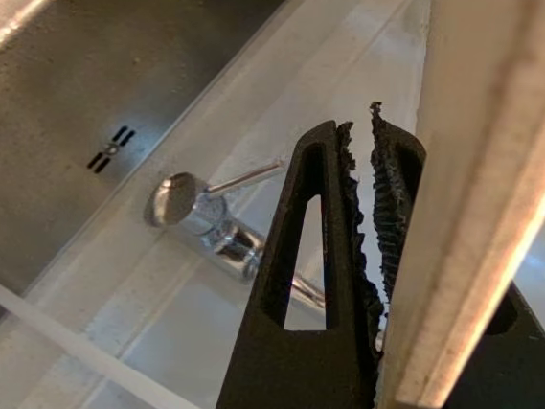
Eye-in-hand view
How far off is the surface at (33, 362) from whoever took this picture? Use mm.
534
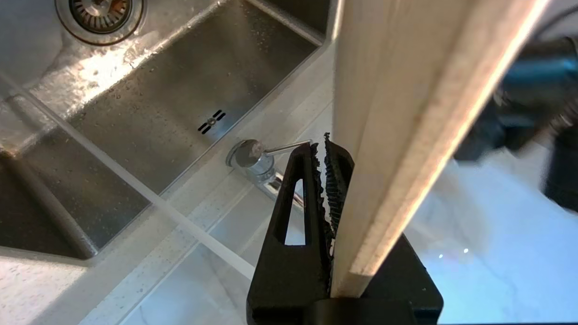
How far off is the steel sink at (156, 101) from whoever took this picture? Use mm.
485
